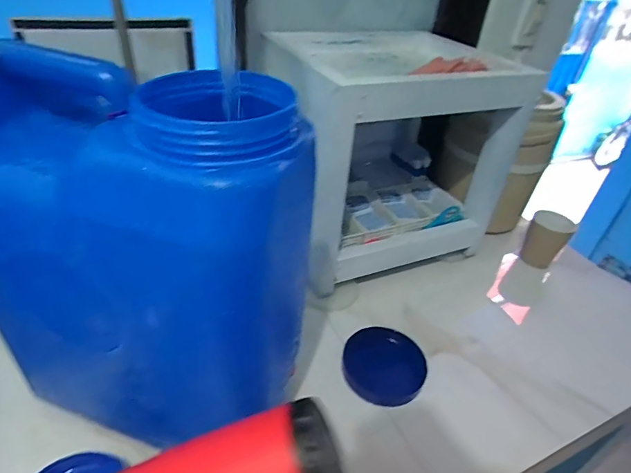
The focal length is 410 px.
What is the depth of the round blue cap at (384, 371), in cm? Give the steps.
Opposite edges: (342, 367), (427, 367)
Real size ≈ 12.5 cm
Apparent size = 427 − 342 = 85 px
Depth = focal length × real size / apparent size = 410 × 12.5 / 85 = 60.3 cm
